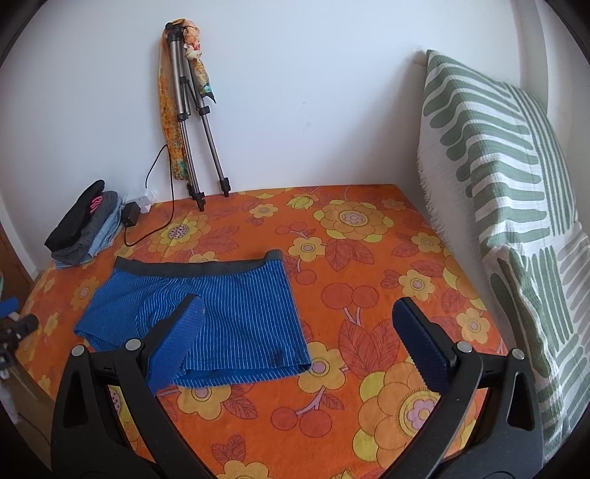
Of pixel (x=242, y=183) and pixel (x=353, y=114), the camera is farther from pixel (x=242, y=183).
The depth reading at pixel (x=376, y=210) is 0.515 m.
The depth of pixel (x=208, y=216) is 0.532 m.
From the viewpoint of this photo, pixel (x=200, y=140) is 0.530 m away.
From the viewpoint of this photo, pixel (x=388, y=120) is 0.524 m away.
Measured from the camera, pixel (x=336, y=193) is 0.591 m away.
